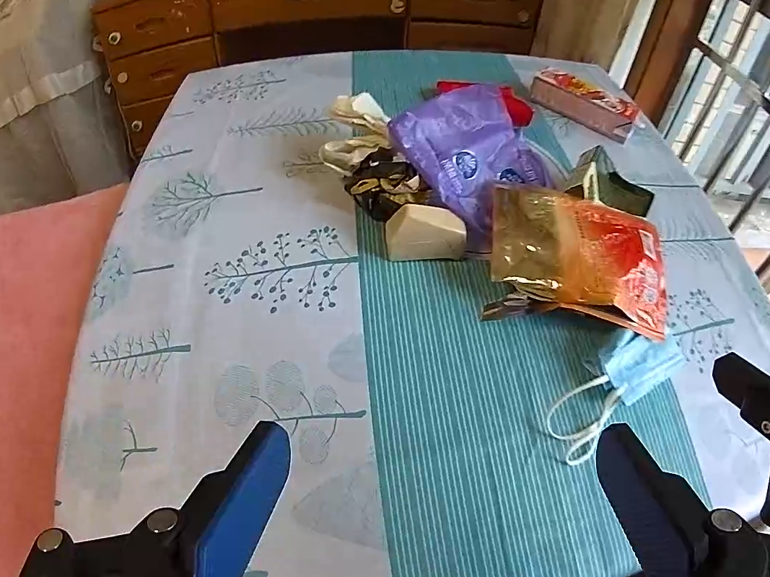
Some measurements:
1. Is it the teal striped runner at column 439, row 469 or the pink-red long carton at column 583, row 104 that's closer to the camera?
Closer: the teal striped runner
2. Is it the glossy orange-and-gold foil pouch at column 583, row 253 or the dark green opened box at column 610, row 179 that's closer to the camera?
Closer: the glossy orange-and-gold foil pouch
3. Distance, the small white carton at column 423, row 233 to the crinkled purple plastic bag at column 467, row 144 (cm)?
Around 8.7 centimetres, point to point.
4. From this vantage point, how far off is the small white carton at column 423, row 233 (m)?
Approximately 0.334 metres.
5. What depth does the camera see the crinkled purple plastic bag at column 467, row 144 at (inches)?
It's about 13.7 inches away.
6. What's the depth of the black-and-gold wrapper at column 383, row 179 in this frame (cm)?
I'd say 34.5 centimetres.
